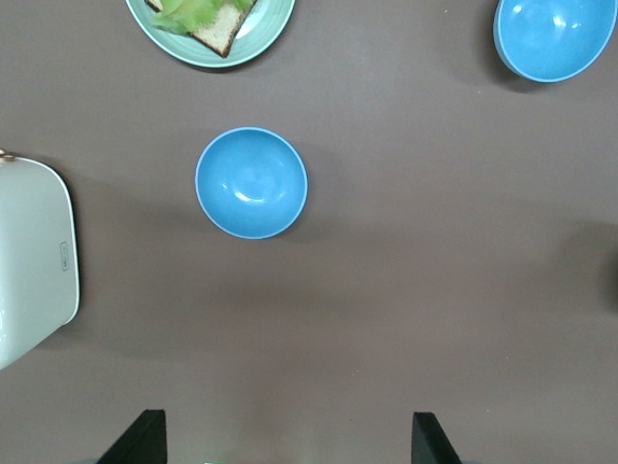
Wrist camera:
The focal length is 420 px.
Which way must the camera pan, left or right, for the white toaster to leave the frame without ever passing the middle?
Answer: Right
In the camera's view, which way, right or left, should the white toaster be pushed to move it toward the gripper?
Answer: Right
